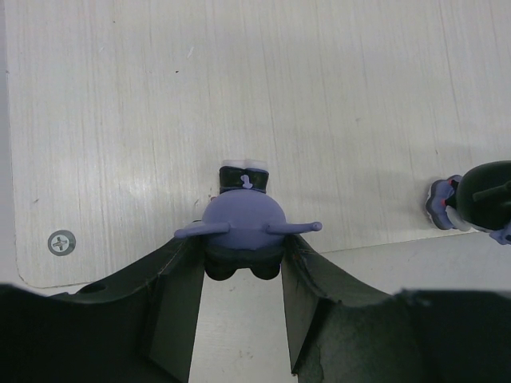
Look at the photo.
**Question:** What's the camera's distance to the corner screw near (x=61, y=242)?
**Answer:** Depth: 14.5 cm.

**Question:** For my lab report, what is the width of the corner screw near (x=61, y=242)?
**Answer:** About 1.2 cm.

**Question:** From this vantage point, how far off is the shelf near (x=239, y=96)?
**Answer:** Estimated at 16.6 cm.

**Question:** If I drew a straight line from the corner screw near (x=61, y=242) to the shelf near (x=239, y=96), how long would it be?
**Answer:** Roughly 11.3 cm.

